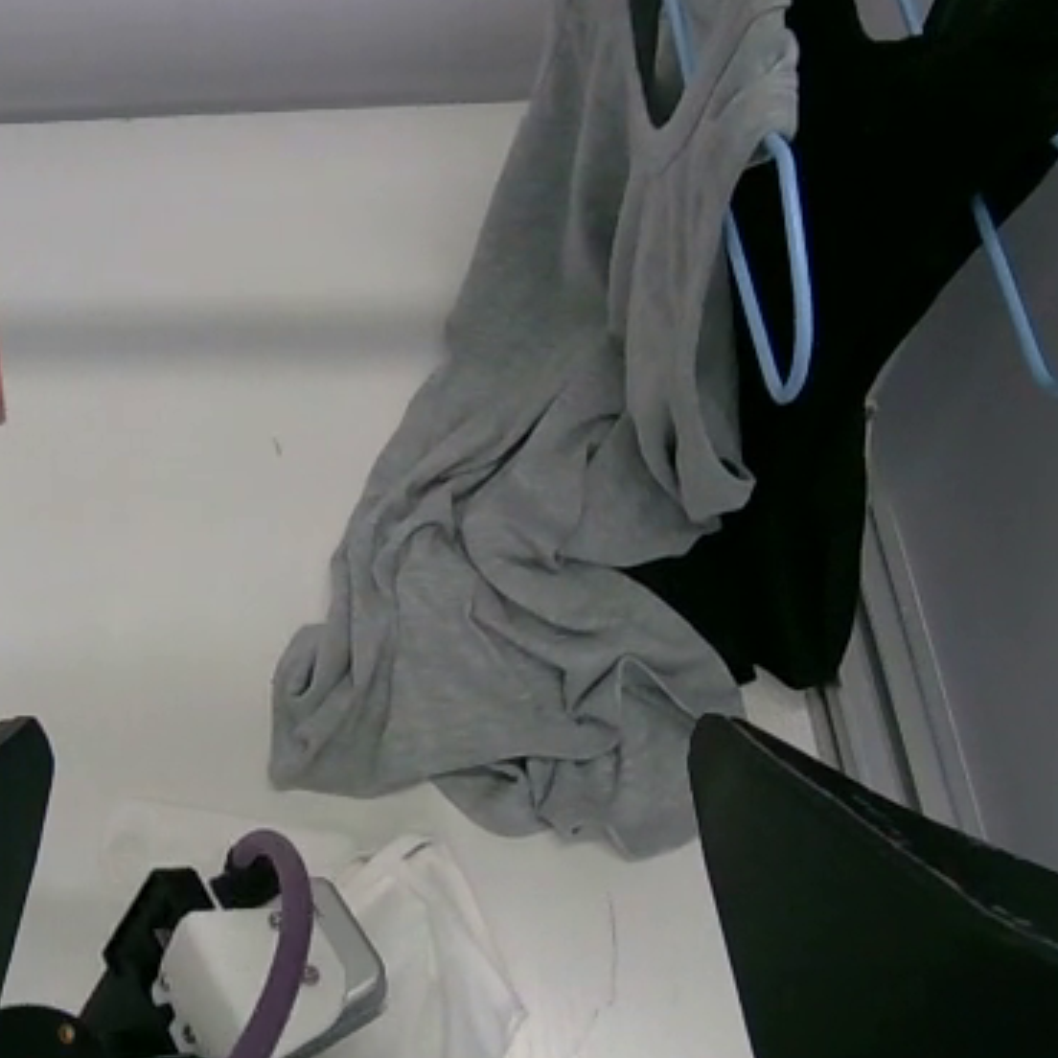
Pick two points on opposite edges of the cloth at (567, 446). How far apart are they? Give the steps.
Actual size: about 32.4 cm
Opposite edges: (475, 817), (660, 75)
Size in the image = sqrt((660 - 475)^2 + (817 - 75)^2) = 765 px
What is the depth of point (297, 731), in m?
0.534
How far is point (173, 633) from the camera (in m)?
0.583
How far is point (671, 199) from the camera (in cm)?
35.9
